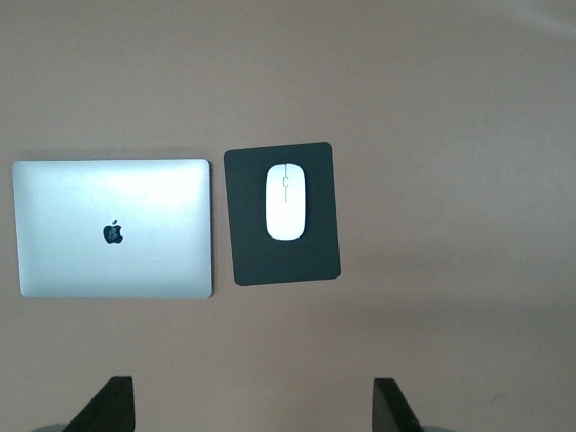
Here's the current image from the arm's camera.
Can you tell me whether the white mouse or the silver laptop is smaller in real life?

white mouse

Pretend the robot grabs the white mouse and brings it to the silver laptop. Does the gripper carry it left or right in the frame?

left

